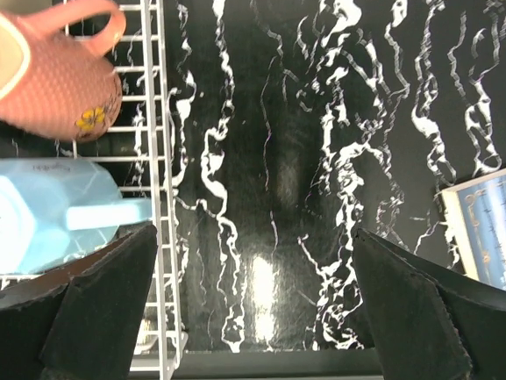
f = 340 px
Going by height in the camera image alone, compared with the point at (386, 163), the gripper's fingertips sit lower.
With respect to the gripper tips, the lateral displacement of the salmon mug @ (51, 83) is 12.7 centimeters to the left.
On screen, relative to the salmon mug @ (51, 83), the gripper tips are lower.
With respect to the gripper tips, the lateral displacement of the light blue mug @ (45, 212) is 12.6 centimeters to the left.
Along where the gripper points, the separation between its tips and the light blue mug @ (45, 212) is 4.3 centimeters.
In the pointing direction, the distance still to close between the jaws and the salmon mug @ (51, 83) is 11.0 centimeters.
